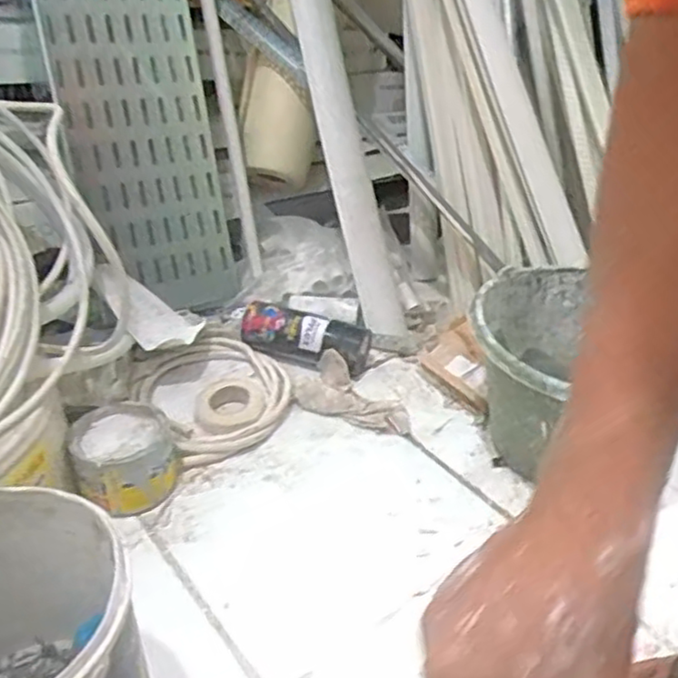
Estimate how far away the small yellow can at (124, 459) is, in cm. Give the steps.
Edges: (124, 401), (124, 516)
True span ≈ 12.1 cm
Span in pixels = 516 - 401 = 115 px
Focal length ≈ 700 px
Depth = focal length · true span / span in pixels = 700 · 12.1 / 115 = 73.7 cm
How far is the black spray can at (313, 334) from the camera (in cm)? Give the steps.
Edges: (240, 322), (368, 355)
True span ≈ 17.6 cm
Span in pixels = √((368 - 240)² + (355 - 322)²) = 132 px
Depth = focal length · true span / span in pixels = 700 · 17.6 / 132 = 93.3 cm
